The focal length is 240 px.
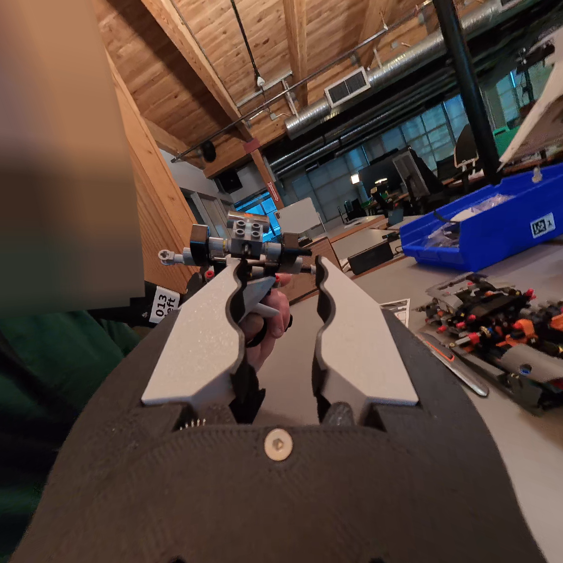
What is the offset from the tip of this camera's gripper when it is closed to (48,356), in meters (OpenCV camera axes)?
(-0.246, 0.094, 0.096)

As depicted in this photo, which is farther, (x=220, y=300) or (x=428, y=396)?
(x=220, y=300)

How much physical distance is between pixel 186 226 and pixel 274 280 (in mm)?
661

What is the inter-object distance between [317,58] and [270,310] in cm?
543.4

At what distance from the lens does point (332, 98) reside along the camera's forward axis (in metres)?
4.03

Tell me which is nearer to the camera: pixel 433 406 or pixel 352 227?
pixel 433 406

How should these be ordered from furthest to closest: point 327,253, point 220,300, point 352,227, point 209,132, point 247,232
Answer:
point 209,132, point 352,227, point 327,253, point 247,232, point 220,300

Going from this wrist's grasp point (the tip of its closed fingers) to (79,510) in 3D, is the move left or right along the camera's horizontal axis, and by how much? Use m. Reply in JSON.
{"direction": "left", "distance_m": 0.038}

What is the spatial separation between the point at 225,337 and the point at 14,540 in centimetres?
25.2

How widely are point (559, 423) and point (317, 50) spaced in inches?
210.71

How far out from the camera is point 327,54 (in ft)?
13.27

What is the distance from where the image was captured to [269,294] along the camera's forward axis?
23.7cm

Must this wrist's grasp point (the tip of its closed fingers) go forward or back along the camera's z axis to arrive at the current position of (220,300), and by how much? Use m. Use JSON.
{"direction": "back", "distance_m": 0.057}

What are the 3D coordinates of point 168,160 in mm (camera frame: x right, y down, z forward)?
(-1814, -1936, 3790)

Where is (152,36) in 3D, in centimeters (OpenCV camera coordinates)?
(-135.1, -257.1, 248.1)

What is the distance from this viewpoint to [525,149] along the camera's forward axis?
1.038ft

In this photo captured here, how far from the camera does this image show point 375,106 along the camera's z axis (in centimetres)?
496.6

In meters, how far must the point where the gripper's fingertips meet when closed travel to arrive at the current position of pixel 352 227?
1.92

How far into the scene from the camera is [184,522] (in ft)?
0.13

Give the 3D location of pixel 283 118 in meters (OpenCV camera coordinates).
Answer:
(0.033, -3.291, 4.781)

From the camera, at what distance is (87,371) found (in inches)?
10.69

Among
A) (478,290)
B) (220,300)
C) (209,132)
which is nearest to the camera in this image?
(220,300)

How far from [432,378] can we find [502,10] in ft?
19.61

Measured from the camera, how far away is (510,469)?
0.541ft

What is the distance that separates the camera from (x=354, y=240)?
1437 millimetres

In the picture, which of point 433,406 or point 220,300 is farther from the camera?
point 220,300

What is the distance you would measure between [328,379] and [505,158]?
0.49 meters
